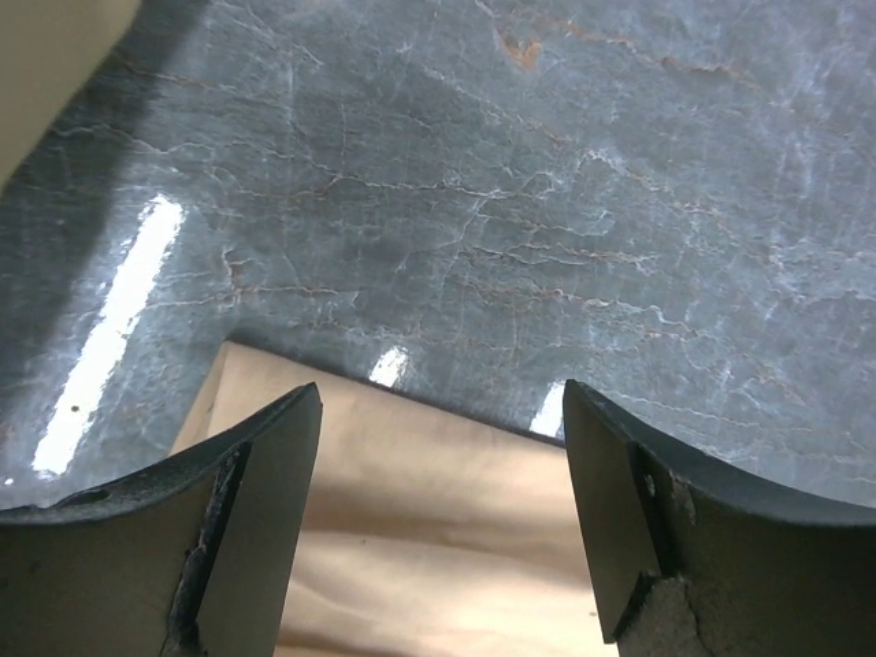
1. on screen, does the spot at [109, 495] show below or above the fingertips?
below
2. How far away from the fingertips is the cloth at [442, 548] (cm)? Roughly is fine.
10cm
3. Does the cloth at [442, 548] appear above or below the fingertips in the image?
below
